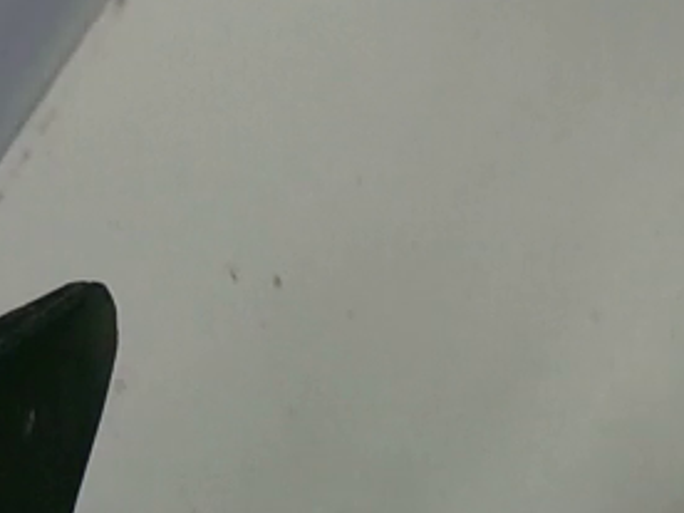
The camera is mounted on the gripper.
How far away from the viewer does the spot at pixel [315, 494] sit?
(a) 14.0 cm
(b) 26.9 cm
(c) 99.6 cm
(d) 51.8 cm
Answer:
(d)
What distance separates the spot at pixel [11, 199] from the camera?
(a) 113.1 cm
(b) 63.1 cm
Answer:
(b)
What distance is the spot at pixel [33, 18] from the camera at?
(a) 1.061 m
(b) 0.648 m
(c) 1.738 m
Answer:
(b)
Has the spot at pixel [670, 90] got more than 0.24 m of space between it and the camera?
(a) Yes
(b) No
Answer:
(a)
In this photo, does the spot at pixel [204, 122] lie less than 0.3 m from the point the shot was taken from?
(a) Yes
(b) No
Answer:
(b)
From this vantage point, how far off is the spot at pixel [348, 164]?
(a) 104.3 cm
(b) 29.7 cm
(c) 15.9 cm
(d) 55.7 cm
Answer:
(d)
